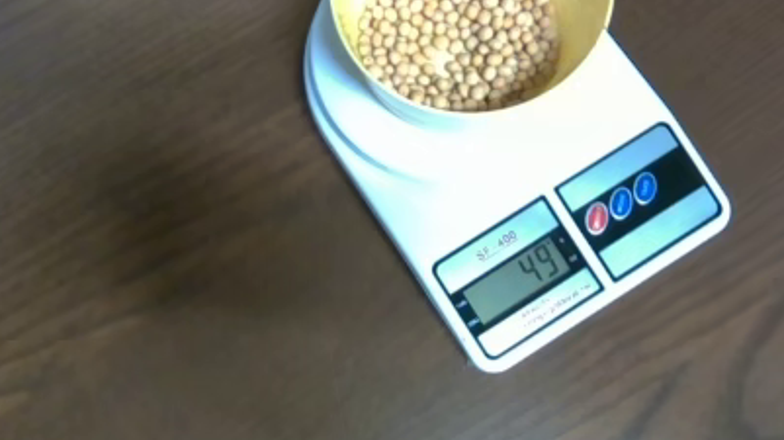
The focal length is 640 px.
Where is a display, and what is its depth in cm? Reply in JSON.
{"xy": [536, 266], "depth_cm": 31.1}
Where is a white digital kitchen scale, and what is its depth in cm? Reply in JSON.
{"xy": [540, 210], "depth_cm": 31.2}
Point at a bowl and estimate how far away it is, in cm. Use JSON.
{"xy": [571, 4], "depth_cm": 29.0}
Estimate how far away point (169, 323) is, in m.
0.33
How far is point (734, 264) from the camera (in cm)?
32.5
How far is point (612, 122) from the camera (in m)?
0.32
